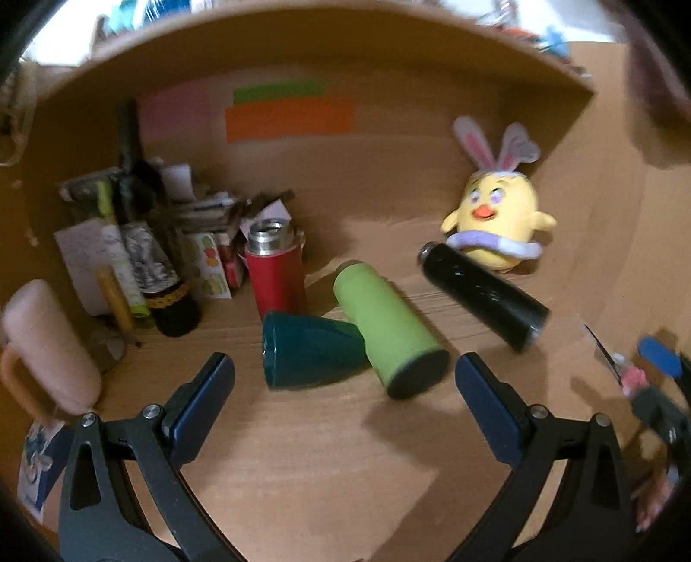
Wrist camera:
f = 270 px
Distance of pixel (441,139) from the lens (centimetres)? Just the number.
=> 41.2
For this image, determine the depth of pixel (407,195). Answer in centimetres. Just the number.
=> 46.4
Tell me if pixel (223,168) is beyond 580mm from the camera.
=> no
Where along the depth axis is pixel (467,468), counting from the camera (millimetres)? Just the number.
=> 165
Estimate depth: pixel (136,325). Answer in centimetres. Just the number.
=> 29.6
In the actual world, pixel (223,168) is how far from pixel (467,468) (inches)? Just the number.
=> 19.8
